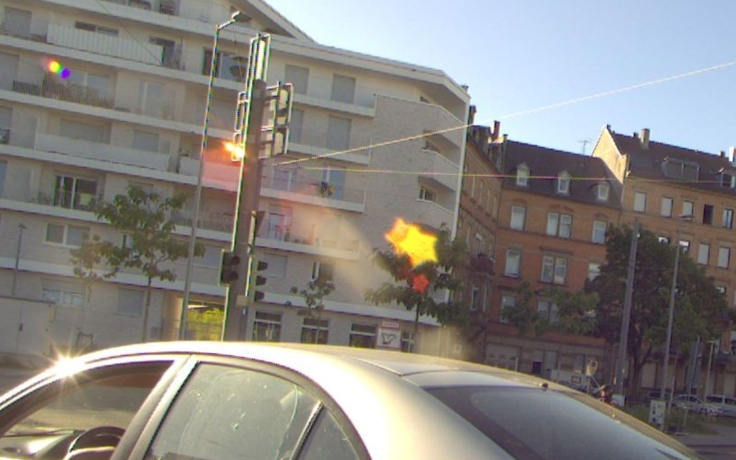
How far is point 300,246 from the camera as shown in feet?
177

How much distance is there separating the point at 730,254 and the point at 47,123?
52.3 meters

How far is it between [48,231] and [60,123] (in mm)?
5811

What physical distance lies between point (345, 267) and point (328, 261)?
119 centimetres

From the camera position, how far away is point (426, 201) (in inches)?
2330

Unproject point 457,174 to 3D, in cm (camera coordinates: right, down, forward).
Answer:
(592, -345, 5821)

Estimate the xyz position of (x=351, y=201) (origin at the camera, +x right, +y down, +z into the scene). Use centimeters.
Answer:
(-71, -158, 5451)

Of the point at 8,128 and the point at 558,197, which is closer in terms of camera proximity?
the point at 8,128

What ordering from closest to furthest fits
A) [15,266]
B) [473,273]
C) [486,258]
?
[15,266]
[473,273]
[486,258]

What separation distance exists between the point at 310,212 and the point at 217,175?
212 inches

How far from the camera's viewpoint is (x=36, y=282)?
52.8m

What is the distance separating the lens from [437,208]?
193 feet

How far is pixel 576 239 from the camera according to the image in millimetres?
71519

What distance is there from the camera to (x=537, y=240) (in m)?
71.1

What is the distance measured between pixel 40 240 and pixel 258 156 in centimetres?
3890

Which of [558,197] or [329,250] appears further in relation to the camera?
[558,197]

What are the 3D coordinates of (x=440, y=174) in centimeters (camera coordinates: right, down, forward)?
(469, -330, 5616)

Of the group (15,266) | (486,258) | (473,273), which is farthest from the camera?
(486,258)

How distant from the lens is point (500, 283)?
70349 mm

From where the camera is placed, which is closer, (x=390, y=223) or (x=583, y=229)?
(x=390, y=223)

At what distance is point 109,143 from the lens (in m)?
54.0

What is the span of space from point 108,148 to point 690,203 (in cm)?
4561

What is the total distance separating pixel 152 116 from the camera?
53.5 metres
